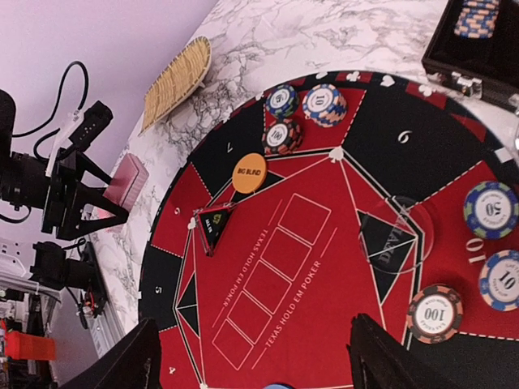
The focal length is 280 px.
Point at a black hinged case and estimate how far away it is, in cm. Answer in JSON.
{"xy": [480, 68], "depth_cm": 15.9}
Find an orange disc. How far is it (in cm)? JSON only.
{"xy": [249, 173], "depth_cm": 31.8}
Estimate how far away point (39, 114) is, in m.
0.497
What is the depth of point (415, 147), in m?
0.209
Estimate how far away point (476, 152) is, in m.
0.172
